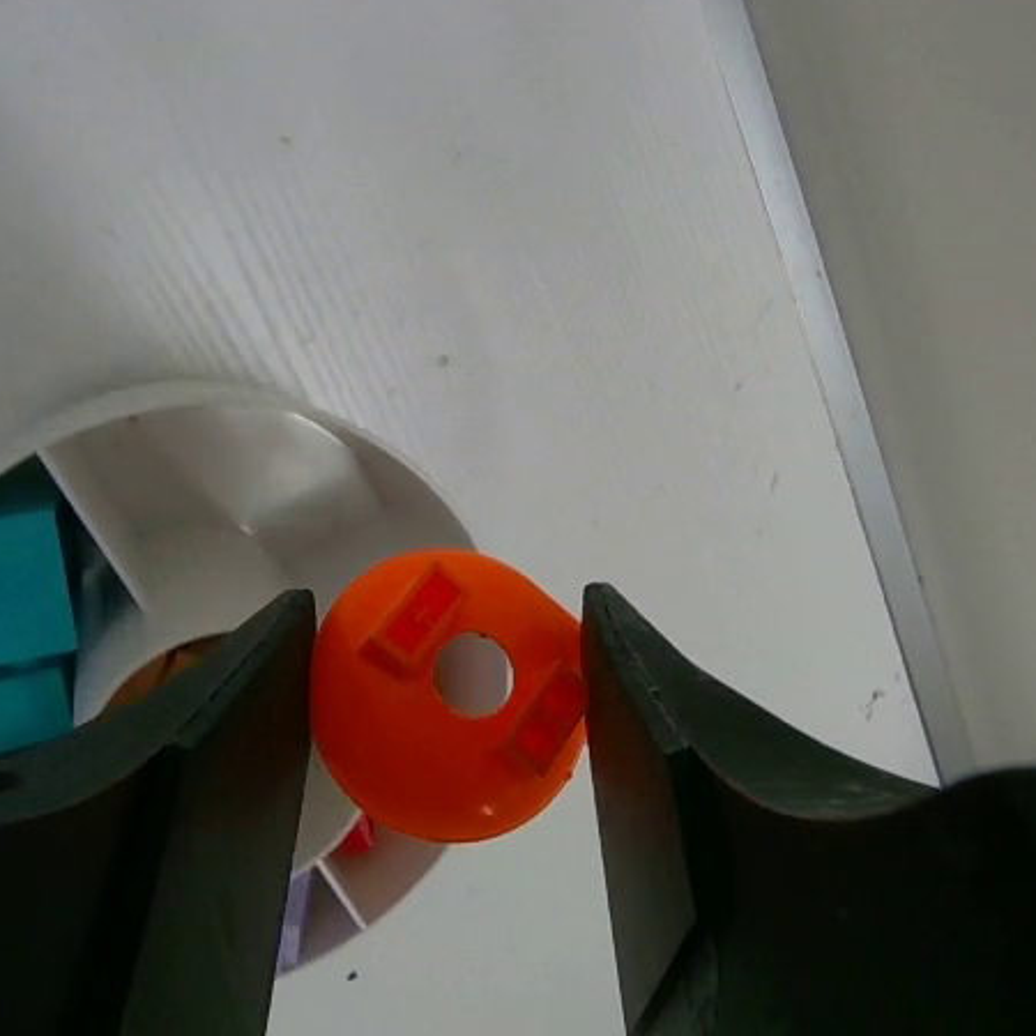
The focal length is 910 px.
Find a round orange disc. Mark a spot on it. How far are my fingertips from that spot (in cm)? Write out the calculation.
Where the fingertips would meet: pixel (452, 608), depth ~ 14.9 cm
Round orange disc: pixel (450, 777), depth ~ 12.7 cm
Ahead = object depth - fingertip depth = 12.7 - 14.9 = -2.2 cm
Right of the fingertips ~ 0.0 cm
Down from the fingertips ~ 2.1 cm
Straight-line distance = sqrt(ahead**2 + right**2 + down**2) = sqrt((-2.2)**2 + 0.0**2 + 2.1**2) = 3.0 cm
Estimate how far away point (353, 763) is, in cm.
12.9
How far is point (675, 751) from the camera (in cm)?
8.1
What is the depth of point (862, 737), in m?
0.433
